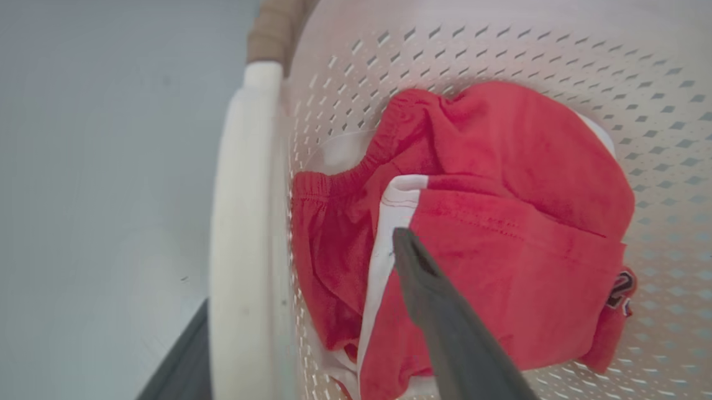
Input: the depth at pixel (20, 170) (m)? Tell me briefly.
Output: From where the picture was taken, pixel (20, 170) is about 0.172 meters away.
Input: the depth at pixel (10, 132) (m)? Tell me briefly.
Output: From where the picture was taken, pixel (10, 132) is about 0.172 meters away.
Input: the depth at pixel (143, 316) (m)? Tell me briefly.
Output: From where the picture was taken, pixel (143, 316) is about 0.182 meters away.
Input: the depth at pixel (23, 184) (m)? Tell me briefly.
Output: From where the picture was taken, pixel (23, 184) is about 0.172 meters away.
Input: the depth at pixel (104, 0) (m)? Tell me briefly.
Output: From where the picture was taken, pixel (104, 0) is about 0.196 meters away.
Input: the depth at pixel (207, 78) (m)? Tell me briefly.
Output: From where the picture was taken, pixel (207, 78) is about 0.209 meters away.
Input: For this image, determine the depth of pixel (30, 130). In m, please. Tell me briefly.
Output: The camera sees pixel (30, 130) at a depth of 0.176 meters.
